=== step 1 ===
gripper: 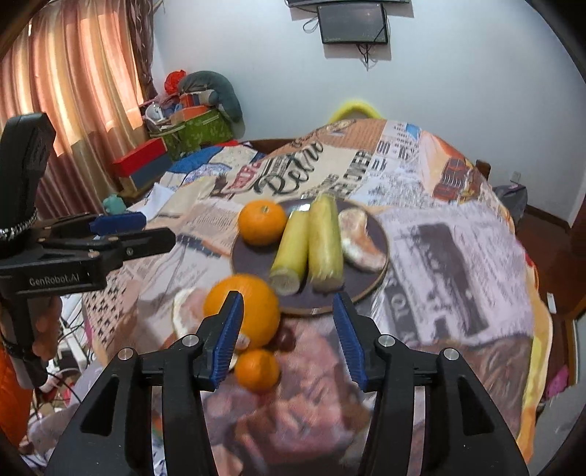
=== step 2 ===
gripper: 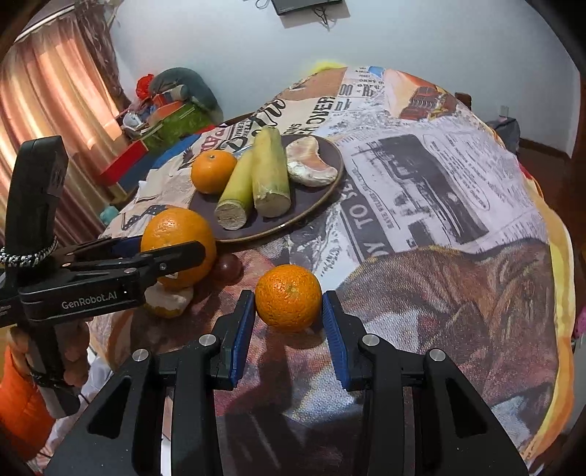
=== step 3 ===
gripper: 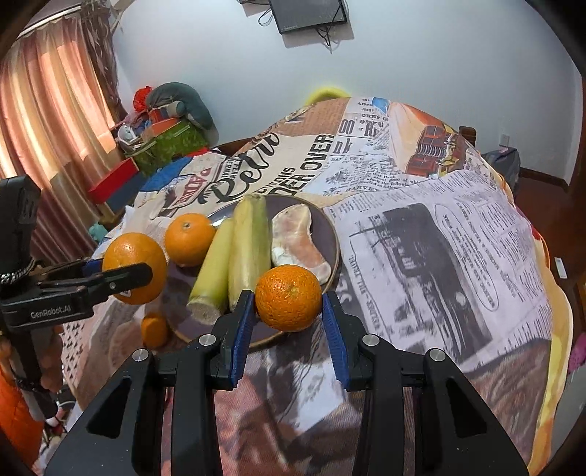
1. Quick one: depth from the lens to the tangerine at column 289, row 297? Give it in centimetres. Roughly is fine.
Approx. 11 centimetres.
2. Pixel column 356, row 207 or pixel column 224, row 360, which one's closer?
Pixel column 224, row 360.
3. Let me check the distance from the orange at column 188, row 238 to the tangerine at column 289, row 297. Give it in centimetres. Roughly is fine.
Approx. 16 centimetres.
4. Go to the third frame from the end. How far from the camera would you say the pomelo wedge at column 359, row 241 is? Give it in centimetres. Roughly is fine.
Approx. 26 centimetres.
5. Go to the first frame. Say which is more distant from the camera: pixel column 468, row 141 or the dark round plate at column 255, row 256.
Pixel column 468, row 141.
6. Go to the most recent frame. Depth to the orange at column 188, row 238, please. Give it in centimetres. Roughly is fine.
Approx. 22 centimetres.
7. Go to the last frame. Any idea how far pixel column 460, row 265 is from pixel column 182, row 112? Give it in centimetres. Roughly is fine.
Approx. 177 centimetres.
